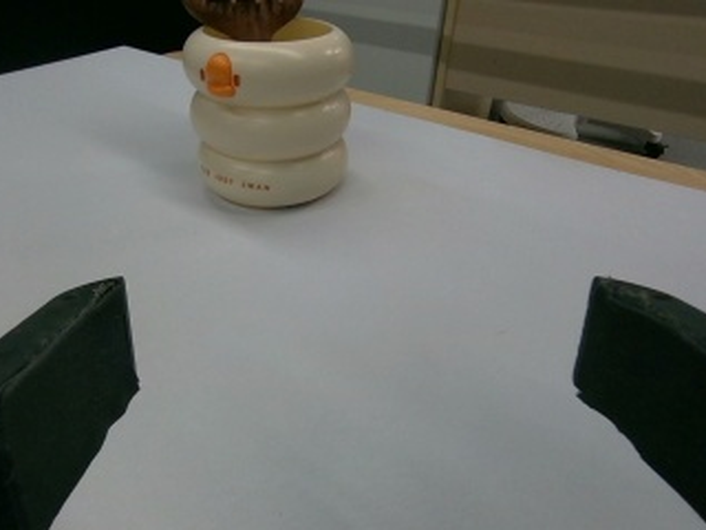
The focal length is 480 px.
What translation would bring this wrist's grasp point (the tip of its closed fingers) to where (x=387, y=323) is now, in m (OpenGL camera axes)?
(0.017, -0.021, -0.117)

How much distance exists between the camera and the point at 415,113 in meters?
0.503

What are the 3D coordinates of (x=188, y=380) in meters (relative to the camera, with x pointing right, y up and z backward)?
(-0.068, -0.048, -0.194)

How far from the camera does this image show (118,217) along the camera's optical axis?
28.8 centimetres

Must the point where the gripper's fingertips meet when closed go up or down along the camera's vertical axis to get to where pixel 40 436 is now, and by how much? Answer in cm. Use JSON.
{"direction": "down", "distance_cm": 1.6}

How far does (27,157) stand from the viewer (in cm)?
34.6

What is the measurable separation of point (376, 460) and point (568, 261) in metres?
0.169

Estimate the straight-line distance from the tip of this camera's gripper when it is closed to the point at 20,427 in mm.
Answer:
71

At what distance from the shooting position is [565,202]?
0.336m

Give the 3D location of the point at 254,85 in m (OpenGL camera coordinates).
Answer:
(-0.053, 0.096, -0.253)

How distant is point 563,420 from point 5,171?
1.259 ft

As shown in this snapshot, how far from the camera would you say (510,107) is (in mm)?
1902

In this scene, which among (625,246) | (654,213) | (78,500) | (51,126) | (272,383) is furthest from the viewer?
(51,126)

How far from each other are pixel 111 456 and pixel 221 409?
42 millimetres

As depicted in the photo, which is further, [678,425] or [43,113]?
[43,113]

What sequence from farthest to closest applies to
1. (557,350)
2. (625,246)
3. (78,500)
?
(625,246) > (557,350) > (78,500)

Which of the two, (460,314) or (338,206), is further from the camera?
(338,206)

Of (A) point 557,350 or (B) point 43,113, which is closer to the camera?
(A) point 557,350

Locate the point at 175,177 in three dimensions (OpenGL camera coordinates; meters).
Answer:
(-0.128, 0.063, -0.334)

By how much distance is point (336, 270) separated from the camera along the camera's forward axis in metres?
0.260

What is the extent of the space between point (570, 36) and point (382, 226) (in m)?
1.247

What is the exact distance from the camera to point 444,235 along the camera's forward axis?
0.966 feet

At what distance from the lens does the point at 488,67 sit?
4.684ft

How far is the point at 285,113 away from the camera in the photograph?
0.270m

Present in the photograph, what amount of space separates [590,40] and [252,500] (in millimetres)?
1419

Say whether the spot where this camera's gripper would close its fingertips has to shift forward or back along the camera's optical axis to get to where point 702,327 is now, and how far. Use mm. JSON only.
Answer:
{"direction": "back", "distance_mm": 39}

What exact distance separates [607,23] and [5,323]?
1.415 m
